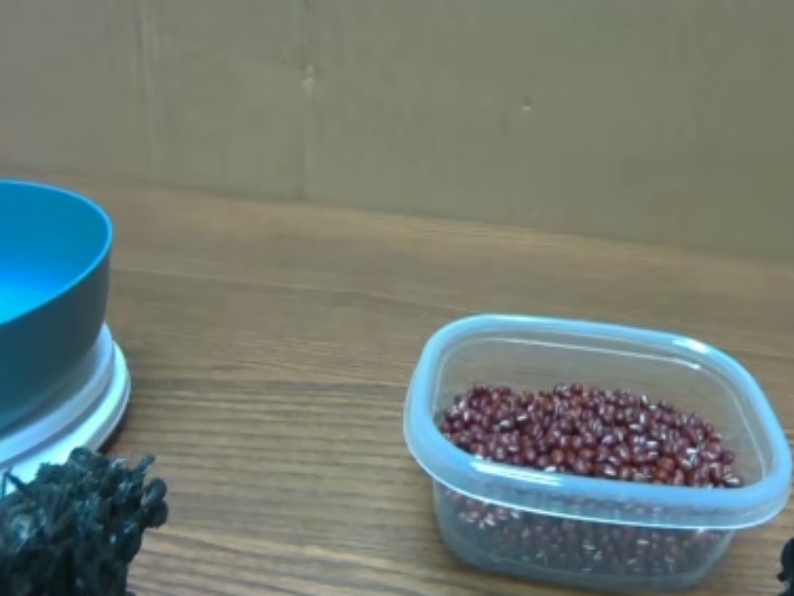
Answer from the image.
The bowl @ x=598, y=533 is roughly 14.7 cm across.
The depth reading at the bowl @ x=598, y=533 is 25.9 cm.
